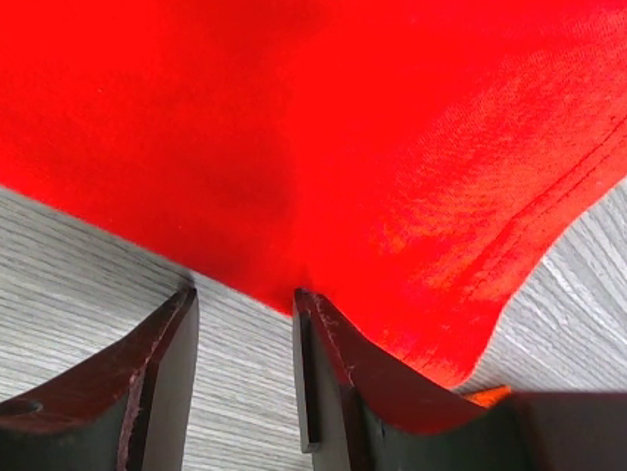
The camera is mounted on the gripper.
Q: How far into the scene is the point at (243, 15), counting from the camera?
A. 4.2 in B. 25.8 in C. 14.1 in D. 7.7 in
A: A.
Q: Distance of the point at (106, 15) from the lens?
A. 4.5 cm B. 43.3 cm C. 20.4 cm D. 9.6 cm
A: D.
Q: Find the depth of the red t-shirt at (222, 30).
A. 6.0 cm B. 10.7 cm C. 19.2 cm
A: B.
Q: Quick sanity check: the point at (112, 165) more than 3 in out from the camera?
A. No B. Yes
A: B.
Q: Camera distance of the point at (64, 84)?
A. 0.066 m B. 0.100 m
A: B.
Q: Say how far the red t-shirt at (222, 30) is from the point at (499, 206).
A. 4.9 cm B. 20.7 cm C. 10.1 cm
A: C.
